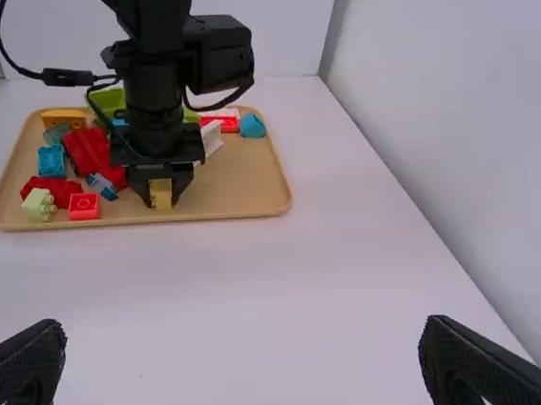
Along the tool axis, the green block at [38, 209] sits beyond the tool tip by thirty-one centimetres.
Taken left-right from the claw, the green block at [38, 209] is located twenty-four centimetres to the left.
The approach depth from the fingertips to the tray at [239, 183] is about forty-two centimetres.
